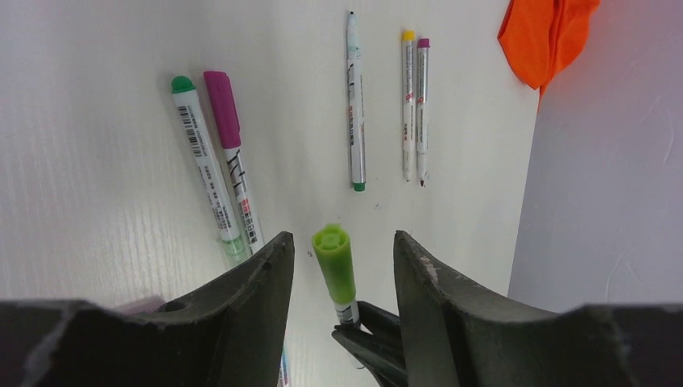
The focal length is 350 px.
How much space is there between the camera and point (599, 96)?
556 mm

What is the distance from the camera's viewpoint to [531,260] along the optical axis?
674 millimetres

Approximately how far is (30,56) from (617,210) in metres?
0.716

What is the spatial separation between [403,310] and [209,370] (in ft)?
0.241

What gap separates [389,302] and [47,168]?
0.972 feet

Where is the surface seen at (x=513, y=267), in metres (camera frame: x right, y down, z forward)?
(0.335, 0.146, 0.698)

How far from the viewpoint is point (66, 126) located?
148 millimetres

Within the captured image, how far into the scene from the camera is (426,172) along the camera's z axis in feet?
1.161

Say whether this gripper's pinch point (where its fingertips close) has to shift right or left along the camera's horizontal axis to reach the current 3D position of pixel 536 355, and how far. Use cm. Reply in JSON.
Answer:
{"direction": "right", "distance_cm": 2.5}

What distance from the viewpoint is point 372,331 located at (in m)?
0.157

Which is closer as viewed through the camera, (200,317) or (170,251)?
(200,317)

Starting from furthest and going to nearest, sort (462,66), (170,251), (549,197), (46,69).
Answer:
1. (549,197)
2. (462,66)
3. (170,251)
4. (46,69)

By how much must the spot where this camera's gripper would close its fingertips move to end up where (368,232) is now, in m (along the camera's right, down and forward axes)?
(0.021, 0.015, 0.160)

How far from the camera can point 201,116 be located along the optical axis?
0.178 meters

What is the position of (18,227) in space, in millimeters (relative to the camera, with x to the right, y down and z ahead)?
(-137, 14, 144)

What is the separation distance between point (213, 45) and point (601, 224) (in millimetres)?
654

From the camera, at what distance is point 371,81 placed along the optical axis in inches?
10.73

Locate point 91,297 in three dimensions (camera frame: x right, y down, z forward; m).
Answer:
(-0.124, 0.050, 0.167)

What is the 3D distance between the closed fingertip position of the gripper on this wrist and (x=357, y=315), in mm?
37

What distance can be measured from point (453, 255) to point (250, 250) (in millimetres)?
299

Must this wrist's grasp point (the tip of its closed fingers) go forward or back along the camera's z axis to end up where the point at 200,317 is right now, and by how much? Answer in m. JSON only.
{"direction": "back", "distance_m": 0.087}

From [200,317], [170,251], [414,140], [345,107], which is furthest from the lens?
[414,140]

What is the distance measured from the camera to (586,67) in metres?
0.561

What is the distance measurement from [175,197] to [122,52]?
0.073 metres

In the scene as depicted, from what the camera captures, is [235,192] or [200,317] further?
[235,192]

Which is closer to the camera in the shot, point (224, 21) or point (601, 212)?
point (224, 21)

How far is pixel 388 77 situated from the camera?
0.937ft
